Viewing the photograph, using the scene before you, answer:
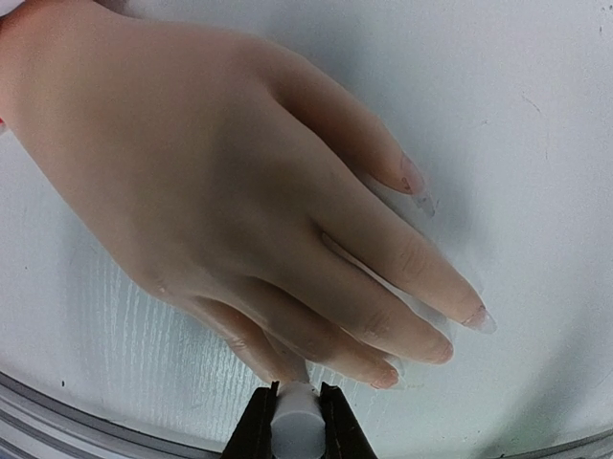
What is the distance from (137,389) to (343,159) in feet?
0.42

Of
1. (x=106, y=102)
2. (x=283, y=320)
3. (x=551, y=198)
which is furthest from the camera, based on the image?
(x=551, y=198)

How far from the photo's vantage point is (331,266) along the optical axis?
3.55 inches

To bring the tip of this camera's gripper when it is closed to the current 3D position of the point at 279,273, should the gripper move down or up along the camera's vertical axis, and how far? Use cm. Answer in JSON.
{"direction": "up", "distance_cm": 3.9}

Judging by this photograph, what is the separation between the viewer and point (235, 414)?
128 mm

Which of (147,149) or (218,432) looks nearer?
(147,149)

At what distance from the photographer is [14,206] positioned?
0.11 meters

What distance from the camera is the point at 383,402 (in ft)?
0.43

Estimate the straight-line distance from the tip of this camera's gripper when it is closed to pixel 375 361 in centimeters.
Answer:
3.3

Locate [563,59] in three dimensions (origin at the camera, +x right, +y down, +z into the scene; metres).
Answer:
(0.134, -0.087, 0.114)

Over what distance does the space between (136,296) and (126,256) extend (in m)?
0.04

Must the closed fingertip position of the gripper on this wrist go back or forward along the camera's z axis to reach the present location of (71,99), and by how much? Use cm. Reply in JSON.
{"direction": "back", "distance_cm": 2.2}

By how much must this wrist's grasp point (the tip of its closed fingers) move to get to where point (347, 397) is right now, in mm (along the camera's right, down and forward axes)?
(18, 21, 36)

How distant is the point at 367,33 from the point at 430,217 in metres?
0.07

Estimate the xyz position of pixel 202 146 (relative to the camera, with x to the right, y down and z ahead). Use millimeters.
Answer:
(-24, -21, 79)

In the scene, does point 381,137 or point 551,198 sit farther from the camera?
point 551,198

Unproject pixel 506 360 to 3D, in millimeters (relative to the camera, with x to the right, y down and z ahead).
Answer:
(103, 65, 134)

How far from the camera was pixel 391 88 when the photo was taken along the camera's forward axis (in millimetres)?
112

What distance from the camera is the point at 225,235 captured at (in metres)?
0.08

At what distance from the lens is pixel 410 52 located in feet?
0.36

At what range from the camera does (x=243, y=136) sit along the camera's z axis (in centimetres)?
8.1

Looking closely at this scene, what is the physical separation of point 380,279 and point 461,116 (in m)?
0.07

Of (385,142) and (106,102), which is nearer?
(106,102)

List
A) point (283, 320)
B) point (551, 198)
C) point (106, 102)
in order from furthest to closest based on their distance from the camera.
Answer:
point (551, 198)
point (283, 320)
point (106, 102)

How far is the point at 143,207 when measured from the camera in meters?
0.08

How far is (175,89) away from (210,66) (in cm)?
1.2

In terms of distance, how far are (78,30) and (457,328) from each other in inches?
6.98
